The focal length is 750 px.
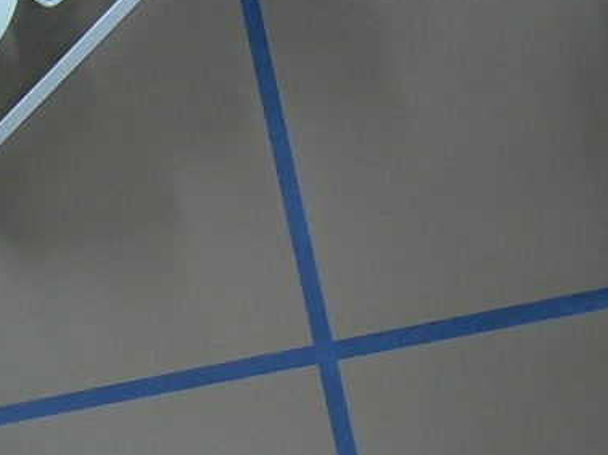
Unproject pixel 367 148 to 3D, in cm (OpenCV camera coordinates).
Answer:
(3.2, -4.0, 38.5)

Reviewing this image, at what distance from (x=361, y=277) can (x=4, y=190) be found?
0.20 m

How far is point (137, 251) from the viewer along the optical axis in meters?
0.40

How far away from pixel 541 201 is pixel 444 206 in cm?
4.6

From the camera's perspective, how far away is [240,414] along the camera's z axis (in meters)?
0.38

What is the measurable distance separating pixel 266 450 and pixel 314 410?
0.106 feet

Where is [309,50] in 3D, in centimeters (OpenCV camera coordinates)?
(0.3, -9.2, 39.5)

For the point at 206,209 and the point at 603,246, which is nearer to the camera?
the point at 603,246

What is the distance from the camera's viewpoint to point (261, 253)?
0.39 metres

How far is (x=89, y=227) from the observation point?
40.2 centimetres

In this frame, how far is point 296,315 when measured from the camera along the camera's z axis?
0.38 meters

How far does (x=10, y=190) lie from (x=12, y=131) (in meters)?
0.03

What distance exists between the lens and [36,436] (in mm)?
393

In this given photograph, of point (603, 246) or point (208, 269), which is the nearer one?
point (603, 246)

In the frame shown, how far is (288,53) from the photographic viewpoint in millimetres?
396

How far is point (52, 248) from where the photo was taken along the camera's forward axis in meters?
0.40

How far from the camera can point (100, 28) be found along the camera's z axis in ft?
1.35

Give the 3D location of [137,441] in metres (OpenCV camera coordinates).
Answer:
(-0.087, 0.112, 0.385)

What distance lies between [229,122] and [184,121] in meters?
0.03

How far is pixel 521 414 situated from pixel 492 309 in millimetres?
52

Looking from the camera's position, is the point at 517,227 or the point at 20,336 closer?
the point at 517,227
